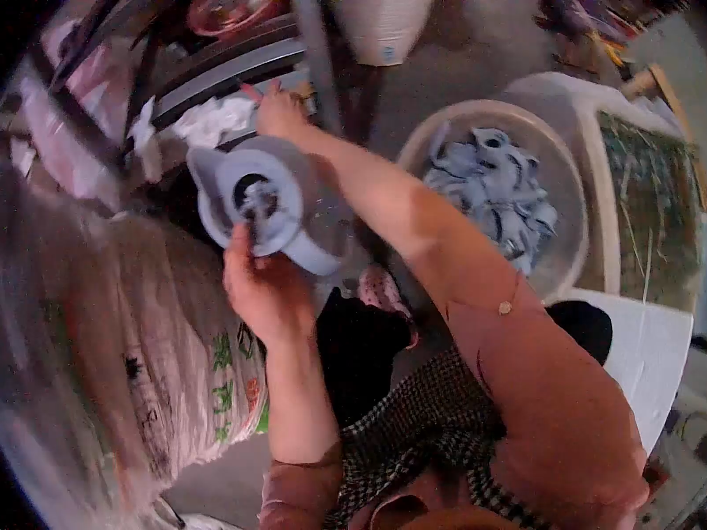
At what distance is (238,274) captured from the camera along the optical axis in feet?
0.643

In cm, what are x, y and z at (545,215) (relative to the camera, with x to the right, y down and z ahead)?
(54.2, -14.7, 62.5)

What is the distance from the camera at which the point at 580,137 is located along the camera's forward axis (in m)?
0.475

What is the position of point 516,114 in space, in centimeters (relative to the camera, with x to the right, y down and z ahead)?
(44.1, -43.1, 57.2)

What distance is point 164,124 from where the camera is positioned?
41.6 cm

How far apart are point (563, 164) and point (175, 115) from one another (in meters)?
0.962

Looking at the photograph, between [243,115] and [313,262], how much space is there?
0.362 m

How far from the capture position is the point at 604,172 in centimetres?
43.1

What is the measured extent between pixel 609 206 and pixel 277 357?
768mm

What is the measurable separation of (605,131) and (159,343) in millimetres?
1090

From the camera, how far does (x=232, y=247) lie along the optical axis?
193 millimetres

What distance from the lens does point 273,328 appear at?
0.699ft

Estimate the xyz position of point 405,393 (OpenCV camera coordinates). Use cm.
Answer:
(7.9, 20.3, 38.8)

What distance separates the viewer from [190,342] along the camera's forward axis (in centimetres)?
40.6

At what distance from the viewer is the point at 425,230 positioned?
0.782ft

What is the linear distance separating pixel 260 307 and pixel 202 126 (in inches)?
16.58

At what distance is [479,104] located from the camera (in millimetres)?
581
